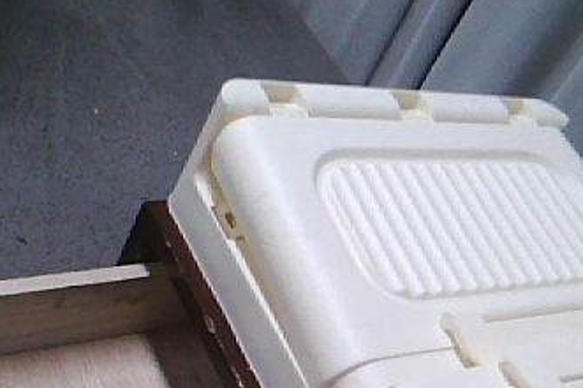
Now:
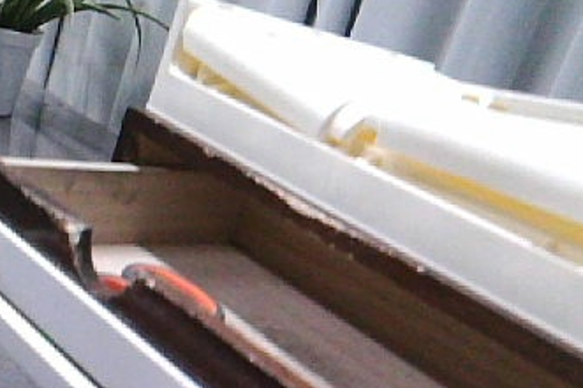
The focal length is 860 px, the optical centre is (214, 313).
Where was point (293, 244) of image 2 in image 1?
hidden
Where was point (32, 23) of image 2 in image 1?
out of view
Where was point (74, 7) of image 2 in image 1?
out of view
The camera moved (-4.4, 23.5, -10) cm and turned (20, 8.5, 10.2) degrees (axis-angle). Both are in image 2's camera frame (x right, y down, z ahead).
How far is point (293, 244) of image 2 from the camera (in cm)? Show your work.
In image 1: hidden, so can't triangulate
Estimated depth ≈ 55.6 cm
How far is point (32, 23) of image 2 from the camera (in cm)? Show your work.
In image 1: out of view, so can't triangulate
Estimated depth ≈ 121.0 cm
